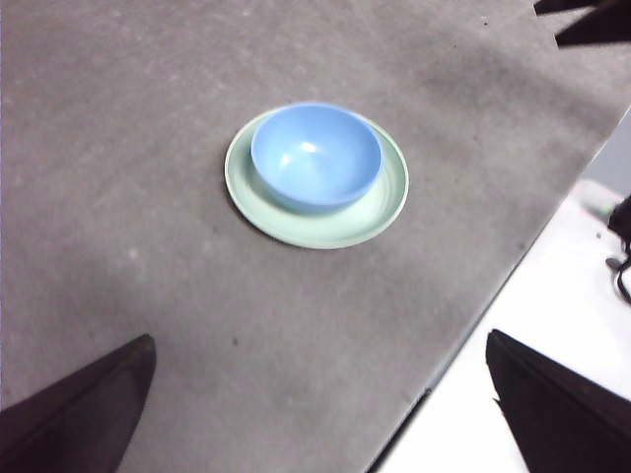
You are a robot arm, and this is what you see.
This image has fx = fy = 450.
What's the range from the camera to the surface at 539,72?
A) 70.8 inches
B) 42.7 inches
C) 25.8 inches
C
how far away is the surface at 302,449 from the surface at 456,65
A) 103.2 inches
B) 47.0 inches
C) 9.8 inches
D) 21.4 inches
D
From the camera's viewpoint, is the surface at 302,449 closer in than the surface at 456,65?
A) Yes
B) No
A
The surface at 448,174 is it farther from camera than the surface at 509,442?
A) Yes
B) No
A
